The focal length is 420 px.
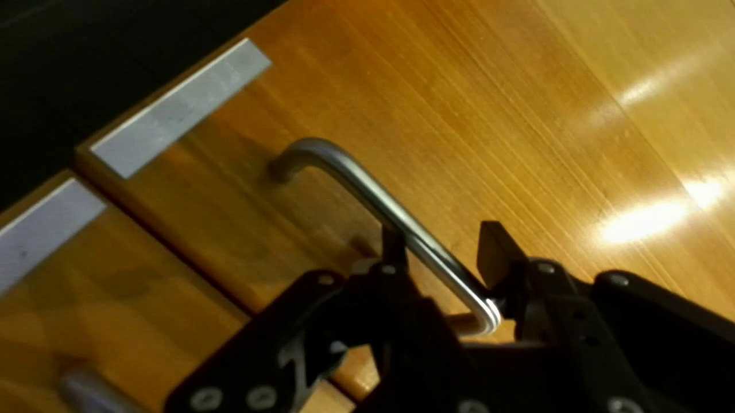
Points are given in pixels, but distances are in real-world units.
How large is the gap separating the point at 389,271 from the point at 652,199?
0.279m

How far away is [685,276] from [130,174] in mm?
352

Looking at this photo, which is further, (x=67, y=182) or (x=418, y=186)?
(x=418, y=186)

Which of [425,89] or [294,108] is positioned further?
[425,89]

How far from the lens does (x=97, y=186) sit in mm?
135

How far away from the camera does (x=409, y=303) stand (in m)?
0.102

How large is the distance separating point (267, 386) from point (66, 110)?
437mm

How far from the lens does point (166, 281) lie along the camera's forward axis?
137 millimetres

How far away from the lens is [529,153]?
0.254m

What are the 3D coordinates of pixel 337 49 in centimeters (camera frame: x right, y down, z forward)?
(-1.5, -7.5, 20.0)

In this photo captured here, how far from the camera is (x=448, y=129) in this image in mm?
223

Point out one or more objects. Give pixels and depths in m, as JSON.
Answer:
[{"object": "cabinet handle", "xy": [388, 207], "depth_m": 0.147}]

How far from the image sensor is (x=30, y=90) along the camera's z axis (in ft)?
1.291

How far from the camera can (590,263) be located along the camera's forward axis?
25.2 centimetres

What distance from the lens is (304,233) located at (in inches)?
6.50

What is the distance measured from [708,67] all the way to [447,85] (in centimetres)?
41.6

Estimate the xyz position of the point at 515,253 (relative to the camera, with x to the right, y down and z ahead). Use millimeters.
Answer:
(49, 16, 139)

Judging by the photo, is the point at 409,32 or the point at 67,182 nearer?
the point at 67,182
